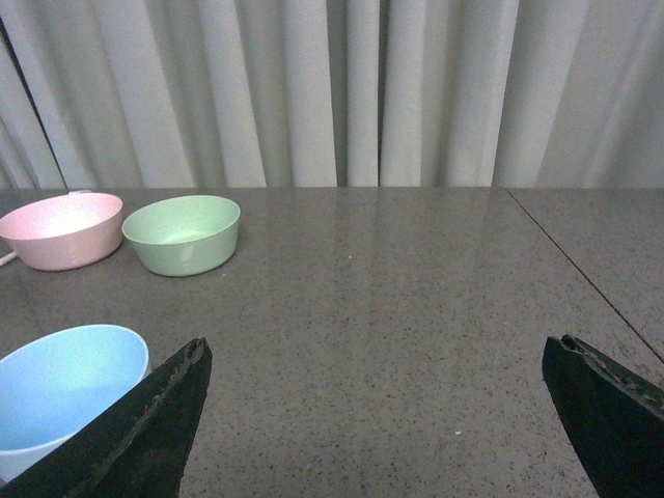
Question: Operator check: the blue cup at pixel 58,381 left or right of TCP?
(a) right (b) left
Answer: (b) left

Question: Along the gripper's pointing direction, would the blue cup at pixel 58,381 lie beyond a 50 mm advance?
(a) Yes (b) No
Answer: (a) Yes

